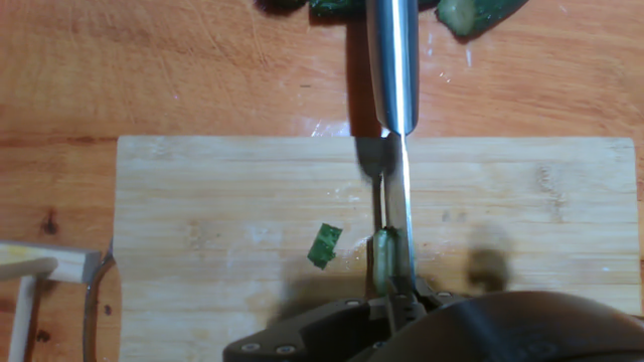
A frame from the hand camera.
The shreds at (324, 245) is at a depth of twenty-nine centimetres.
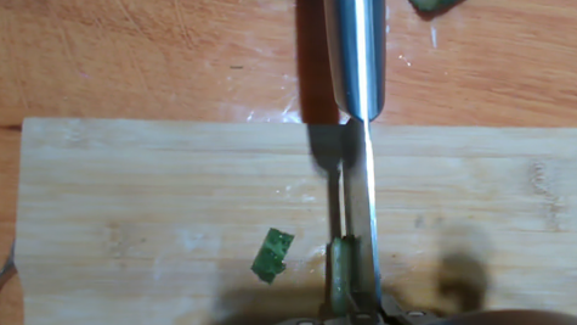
The knife at (354, 32) is at a depth of twenty centimetres.
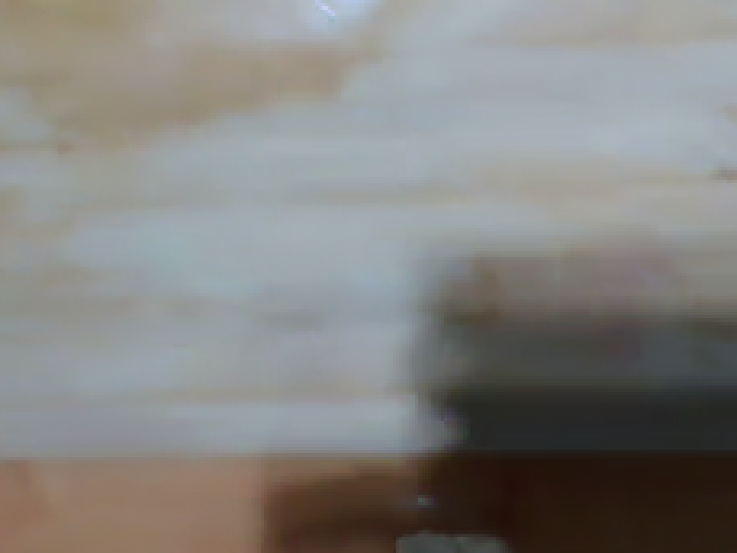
The wooden board at (120, 229) is at a depth of forty-two centimetres.
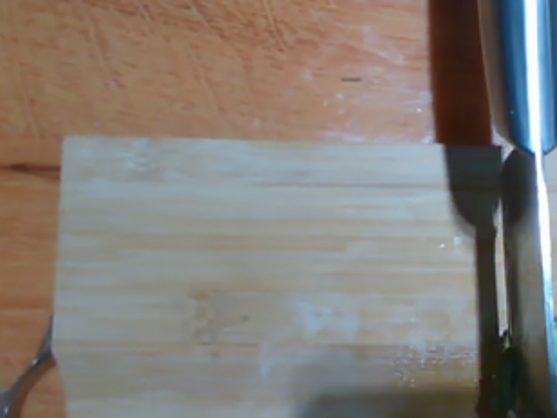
The point at (226, 203) is at a depth of thirty centimetres.
